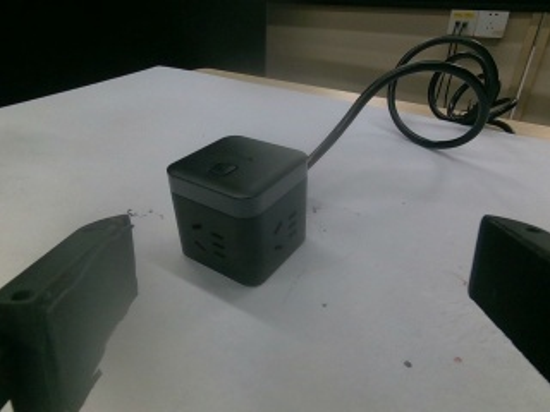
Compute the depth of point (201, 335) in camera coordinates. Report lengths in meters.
I'd say 0.176m.
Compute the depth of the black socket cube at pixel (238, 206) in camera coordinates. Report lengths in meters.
I'd say 0.174m.
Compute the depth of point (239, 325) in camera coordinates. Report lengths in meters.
I'd say 0.180m.
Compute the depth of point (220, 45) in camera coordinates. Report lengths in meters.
I'd say 1.086m.
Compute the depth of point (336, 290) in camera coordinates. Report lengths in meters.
I'd say 0.197m.
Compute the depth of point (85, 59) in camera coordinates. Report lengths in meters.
I'd say 0.763m.
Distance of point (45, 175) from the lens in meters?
About 0.318m from the camera.
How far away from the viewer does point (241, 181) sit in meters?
The camera is 0.181m from point (241, 181).
